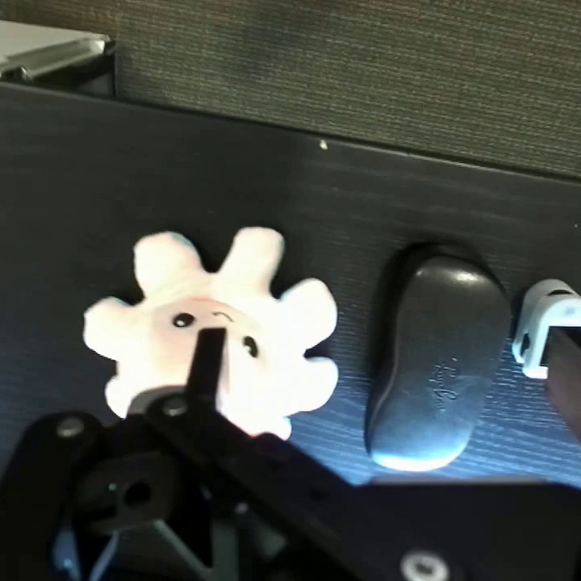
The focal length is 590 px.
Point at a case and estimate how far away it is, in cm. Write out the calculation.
Location: (443, 354)
Opposite edges: (385, 351), (494, 371)
Span in pixels = sqrt((494 - 385)**2 + (371 - 351)**2) = 111 px
Physical span ~ 7.5 cm
Depth = focal length * physical span / span in pixels = 590 * 7.5 / 111 = 39.9 cm
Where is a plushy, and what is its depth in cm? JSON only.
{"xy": [295, 342], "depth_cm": 39.7}
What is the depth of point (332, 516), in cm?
7.9
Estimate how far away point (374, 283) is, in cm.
40.8
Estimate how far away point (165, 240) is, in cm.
38.4
